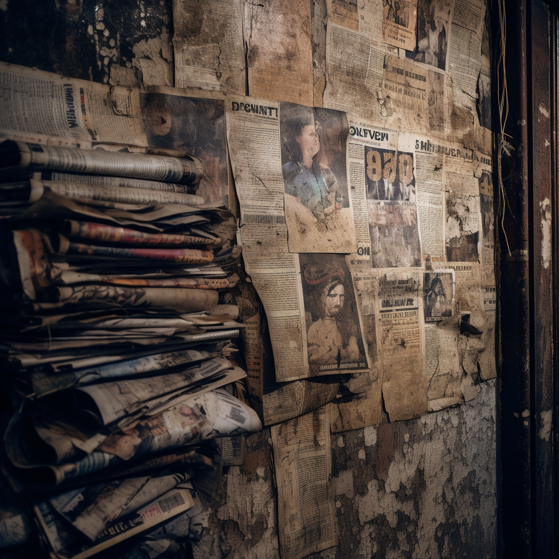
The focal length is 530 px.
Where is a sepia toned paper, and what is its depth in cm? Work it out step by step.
Location: (315, 180)
Opposite edges: (307, 107), (324, 251)
Apparent size = √((324 - 307)² + (251 - 107)²) = 145 px
True size ≈ 28.3 cm
Depth = focal length × true size / apparent size = 530 × 28.3 / 145 = 103.4 cm
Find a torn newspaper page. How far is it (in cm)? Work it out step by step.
Location: (279, 257)
Opposite edges: (234, 101), (323, 374)
Apparent size = √((323 - 234)² + (374 - 101)²) = 287 px
True size ≈ 53.4 cm
Depth = focal length × true size / apparent size = 530 × 53.4 / 287 = 98.6 cm
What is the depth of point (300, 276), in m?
0.999
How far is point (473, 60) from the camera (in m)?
1.316
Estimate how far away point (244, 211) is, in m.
0.956
